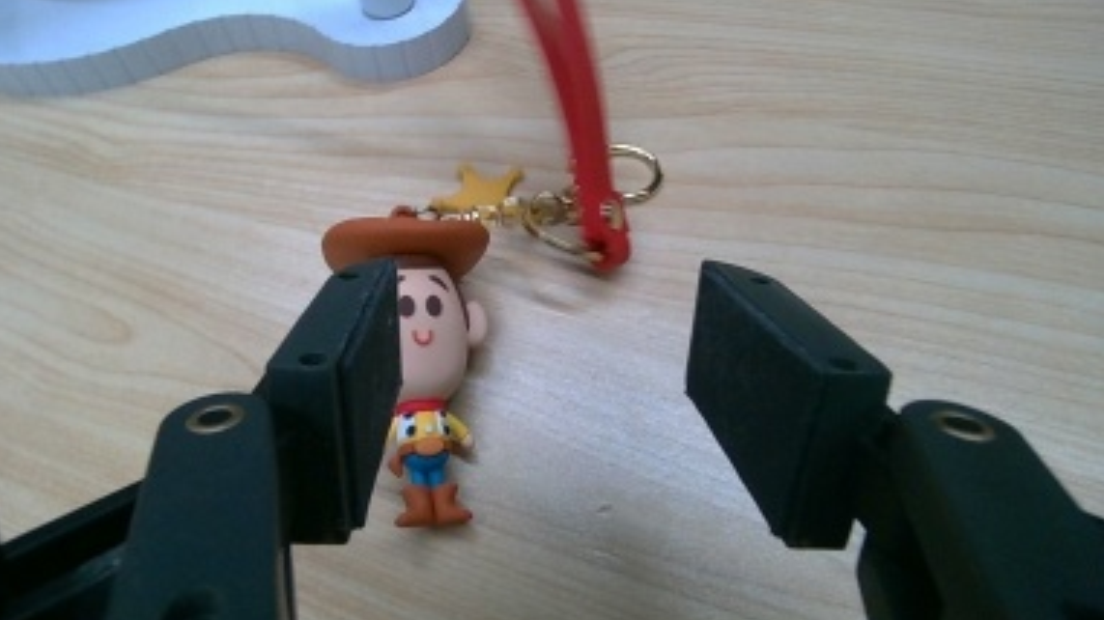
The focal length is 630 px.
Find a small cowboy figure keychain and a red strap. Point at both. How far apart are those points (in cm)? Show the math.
Small cowboy figure keychain: at (438, 250), depth: about 15.0 cm
Red strap: at (601, 227), depth: about 15.9 cm
Gap in the image plane: about 4.1 cm
Depth gap = 15.9 - 15.0 = 0.9 cm
Total distance = sqrt(gap in the image plane^2 + depth gap^2) = sqrt(4.1^2 + 0.9^2) = 4.2 cm
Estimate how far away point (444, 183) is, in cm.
19.6
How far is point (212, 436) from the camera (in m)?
0.07
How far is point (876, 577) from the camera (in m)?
0.07
